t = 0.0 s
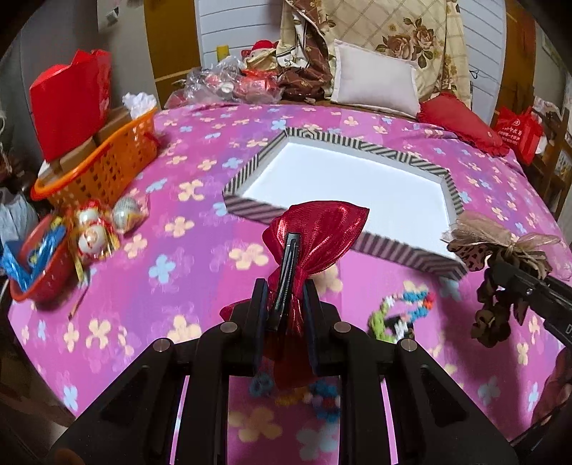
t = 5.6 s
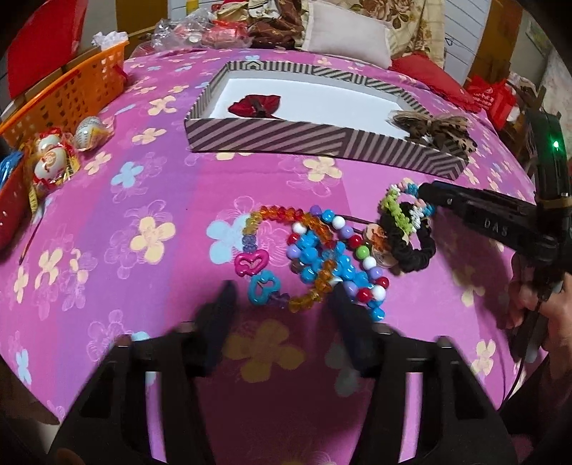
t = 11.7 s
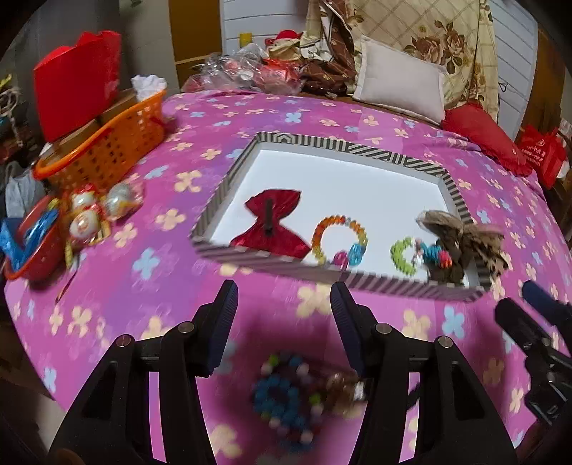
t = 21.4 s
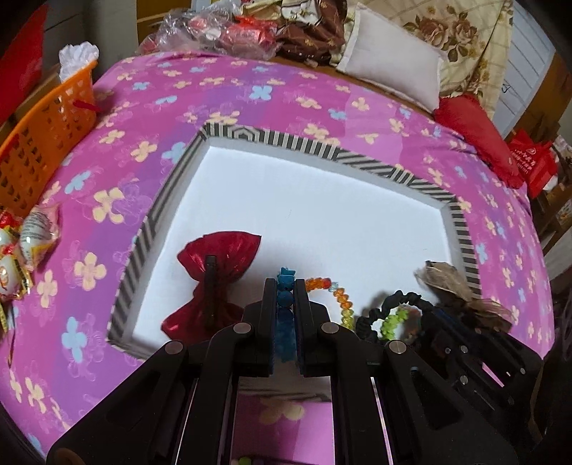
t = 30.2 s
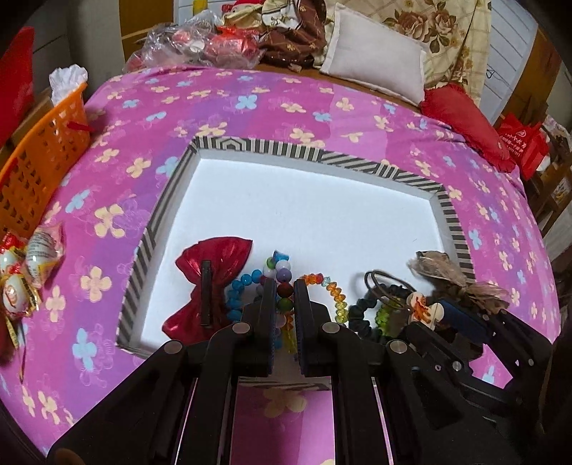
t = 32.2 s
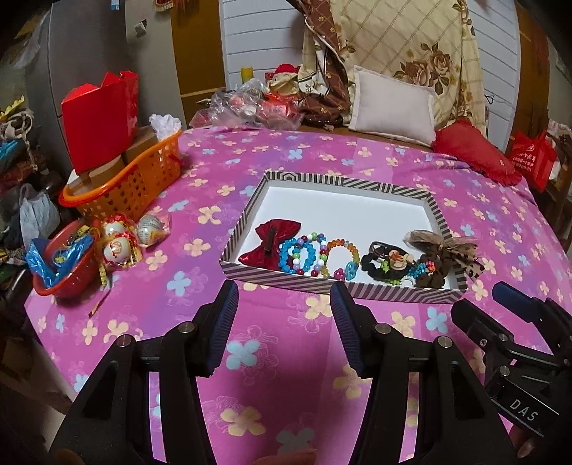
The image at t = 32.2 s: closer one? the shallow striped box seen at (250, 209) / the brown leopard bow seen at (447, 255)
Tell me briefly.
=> The brown leopard bow, I think.
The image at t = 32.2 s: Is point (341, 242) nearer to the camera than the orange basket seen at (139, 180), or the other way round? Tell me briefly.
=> Point (341, 242), by the look of it.
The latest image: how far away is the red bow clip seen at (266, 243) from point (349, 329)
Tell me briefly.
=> Looks like 0.229 m.
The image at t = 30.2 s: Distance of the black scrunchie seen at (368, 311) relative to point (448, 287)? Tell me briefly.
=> Straight line: 0.092 m.
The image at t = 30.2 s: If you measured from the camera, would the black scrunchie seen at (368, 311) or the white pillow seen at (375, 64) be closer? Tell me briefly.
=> The closer one is the black scrunchie.
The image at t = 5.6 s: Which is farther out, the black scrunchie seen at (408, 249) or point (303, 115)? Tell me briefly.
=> Point (303, 115), by depth.
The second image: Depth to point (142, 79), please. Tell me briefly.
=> Around 0.337 m.
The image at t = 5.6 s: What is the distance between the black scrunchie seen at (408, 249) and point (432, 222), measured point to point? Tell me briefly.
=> I get 0.081 m.
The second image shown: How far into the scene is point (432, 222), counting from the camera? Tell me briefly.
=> Estimated at 0.177 m.
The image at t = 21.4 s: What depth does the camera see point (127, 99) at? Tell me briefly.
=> The depth is 0.276 m.
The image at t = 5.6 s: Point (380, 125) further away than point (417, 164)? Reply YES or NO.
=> YES
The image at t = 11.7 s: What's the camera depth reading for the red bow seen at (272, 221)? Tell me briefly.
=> It's about 0.232 m away.
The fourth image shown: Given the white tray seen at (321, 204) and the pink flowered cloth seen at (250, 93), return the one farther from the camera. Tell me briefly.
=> The pink flowered cloth is farther.
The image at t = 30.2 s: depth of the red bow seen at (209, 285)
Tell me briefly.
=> 0.159 m, roughly.
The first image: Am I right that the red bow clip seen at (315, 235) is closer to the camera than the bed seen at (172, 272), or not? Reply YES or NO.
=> YES
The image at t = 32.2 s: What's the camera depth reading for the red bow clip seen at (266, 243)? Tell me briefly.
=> I'd say 0.307 m.
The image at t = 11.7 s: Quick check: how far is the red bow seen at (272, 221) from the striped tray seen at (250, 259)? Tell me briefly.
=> Best guess: 0.053 m.
